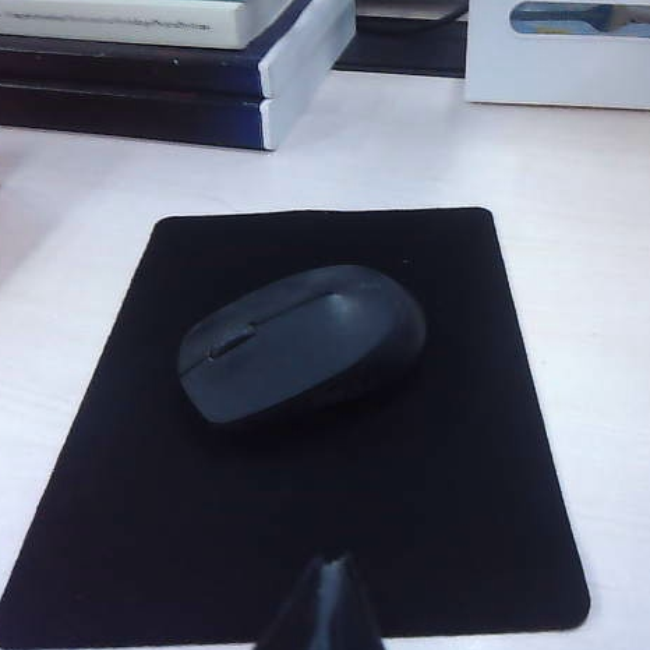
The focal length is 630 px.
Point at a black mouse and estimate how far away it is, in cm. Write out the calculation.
Location: (322, 336)
Opposite edges: (181, 378), (420, 308)
Span in pixels = √((420 − 181)² + (378 − 308)²) = 249 px
Real span ≈ 9.7 cm
Distance = focal length × real span ÷ span in pixels = 630 × 9.7 ÷ 249 = 24.5 cm
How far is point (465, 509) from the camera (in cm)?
21.8
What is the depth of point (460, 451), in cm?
23.5
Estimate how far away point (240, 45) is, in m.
0.393
